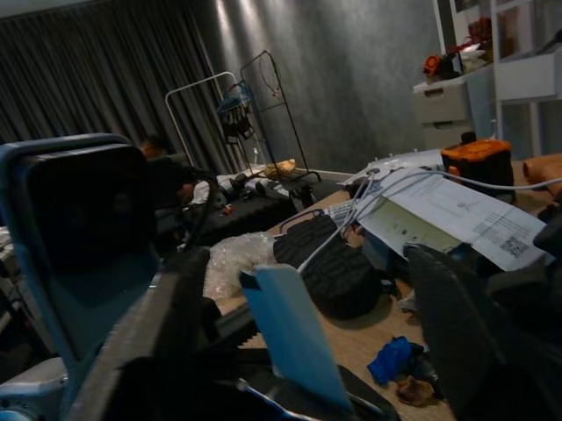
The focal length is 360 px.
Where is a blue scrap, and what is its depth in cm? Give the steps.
Position in the image: (395, 354)
Edges: (374, 380), (407, 339)
Apparent size = sqrt((407 - 374)^2 + (380 - 339)^2) = 53 px
Real size: about 4.7 cm
Distance from the camera = focal length * real size / apparent size = 360 * 4.7 / 53 = 31.9 cm
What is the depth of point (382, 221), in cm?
43.6
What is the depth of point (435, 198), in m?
0.416
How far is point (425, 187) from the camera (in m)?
0.437
